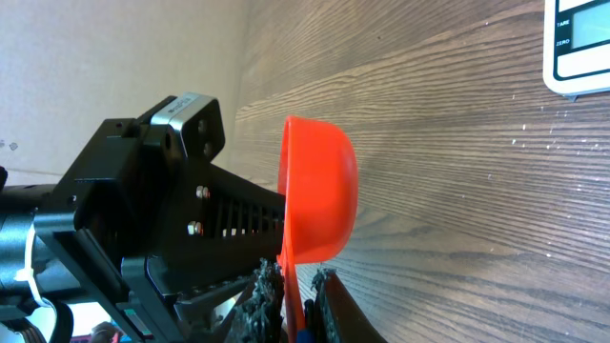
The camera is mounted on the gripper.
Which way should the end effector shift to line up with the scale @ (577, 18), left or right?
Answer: right
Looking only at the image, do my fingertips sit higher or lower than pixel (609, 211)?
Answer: lower
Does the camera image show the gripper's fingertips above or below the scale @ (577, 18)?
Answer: below
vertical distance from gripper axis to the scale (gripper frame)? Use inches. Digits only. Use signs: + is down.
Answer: -3.0
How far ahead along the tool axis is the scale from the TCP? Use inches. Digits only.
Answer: 4.5
